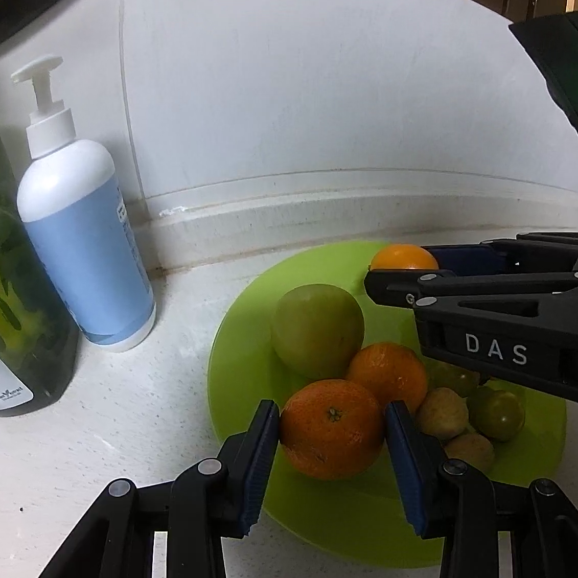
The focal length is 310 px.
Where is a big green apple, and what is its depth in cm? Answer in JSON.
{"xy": [318, 331], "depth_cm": 14.8}
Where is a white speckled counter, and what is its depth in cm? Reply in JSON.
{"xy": [95, 441], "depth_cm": 13.8}
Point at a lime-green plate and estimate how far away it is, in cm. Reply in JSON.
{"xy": [244, 334], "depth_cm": 17.7}
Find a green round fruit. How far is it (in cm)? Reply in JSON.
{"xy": [496, 413], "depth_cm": 14.5}
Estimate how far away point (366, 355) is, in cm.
14.7
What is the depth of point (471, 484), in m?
0.066
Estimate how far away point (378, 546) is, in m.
0.109
